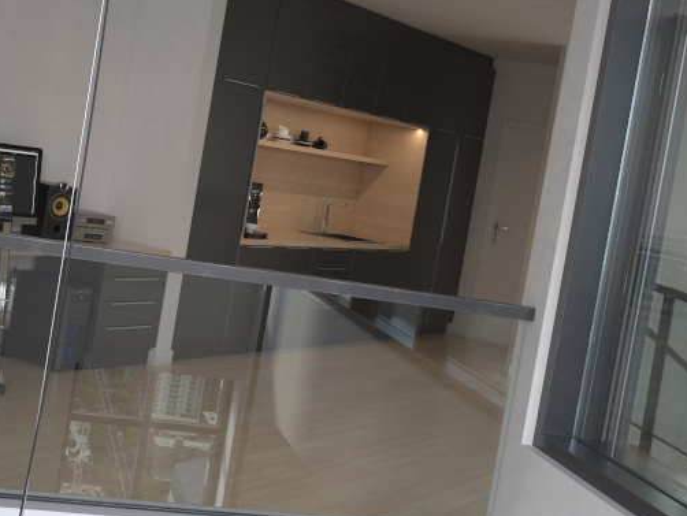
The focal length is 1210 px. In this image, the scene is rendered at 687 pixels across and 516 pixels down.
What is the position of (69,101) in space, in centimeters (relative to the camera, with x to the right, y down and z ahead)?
(-173, -98, 761)

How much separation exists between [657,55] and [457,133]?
22.6ft

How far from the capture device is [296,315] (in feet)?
14.3

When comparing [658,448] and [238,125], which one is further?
[238,125]

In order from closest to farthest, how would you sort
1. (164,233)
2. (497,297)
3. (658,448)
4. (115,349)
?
1. (658,448)
2. (115,349)
3. (164,233)
4. (497,297)

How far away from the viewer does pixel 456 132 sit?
11.1m

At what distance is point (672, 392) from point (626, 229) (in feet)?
2.26

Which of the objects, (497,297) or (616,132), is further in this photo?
(497,297)

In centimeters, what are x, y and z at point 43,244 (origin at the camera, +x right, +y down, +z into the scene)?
(-101, -5, 409)

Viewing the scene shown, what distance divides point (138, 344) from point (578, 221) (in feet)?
5.38

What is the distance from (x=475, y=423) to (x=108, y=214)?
13.7ft

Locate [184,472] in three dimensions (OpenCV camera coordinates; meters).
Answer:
(-0.57, 0.76, 4.34)

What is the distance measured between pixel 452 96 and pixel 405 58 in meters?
1.02

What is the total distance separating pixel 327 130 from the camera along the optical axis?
10.3 meters

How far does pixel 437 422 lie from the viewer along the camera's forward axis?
4.55 m

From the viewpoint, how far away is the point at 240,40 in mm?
8030

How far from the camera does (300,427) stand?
4424 millimetres

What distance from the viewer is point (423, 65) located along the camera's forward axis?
1033 cm

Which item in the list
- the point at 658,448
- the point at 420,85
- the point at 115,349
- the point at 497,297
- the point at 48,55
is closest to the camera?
the point at 658,448

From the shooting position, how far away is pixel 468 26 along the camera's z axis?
948 cm

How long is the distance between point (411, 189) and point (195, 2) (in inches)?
138

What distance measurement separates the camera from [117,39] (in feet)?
25.8

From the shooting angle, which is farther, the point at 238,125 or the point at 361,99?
the point at 361,99
